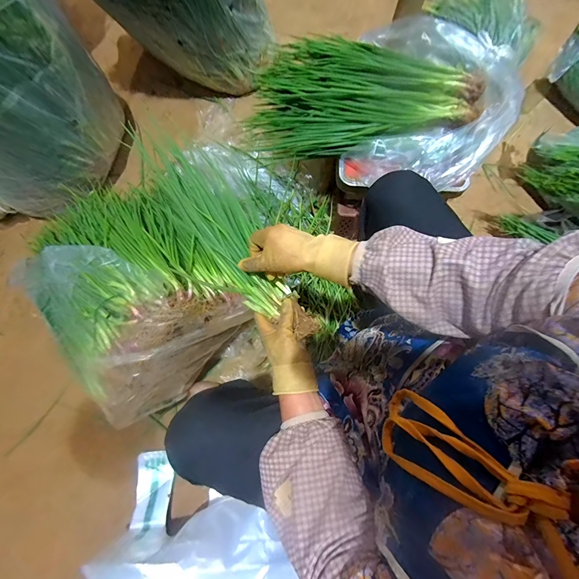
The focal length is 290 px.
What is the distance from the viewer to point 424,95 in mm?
626

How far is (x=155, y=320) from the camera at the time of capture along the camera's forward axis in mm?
508

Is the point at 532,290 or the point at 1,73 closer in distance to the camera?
the point at 532,290

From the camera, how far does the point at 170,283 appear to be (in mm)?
561

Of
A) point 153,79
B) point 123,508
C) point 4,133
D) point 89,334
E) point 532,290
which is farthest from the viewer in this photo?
point 153,79

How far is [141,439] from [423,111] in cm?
102.6

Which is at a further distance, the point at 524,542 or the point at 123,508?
the point at 123,508

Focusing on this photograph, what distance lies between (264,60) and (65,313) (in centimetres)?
93.1

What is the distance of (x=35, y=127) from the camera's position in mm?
664

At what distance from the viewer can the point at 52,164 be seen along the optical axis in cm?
73.7

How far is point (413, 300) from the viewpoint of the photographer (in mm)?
326

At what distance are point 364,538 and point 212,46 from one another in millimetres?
1105

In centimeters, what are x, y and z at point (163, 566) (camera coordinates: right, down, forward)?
(-23.6, 51.9, 54.4)

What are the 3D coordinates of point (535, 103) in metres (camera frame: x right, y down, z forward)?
(0.892, -0.673, 1.051)

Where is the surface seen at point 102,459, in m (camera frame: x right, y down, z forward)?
(-0.478, 0.433, 0.741)

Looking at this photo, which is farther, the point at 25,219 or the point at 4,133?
the point at 25,219

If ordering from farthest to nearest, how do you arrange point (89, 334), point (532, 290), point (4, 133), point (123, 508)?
point (123, 508) → point (4, 133) → point (89, 334) → point (532, 290)

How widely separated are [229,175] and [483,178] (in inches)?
31.37

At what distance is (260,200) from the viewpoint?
0.819m

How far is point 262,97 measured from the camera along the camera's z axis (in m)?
0.694

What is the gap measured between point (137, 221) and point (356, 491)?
671 millimetres

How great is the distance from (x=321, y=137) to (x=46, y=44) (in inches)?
24.57

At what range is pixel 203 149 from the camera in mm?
877
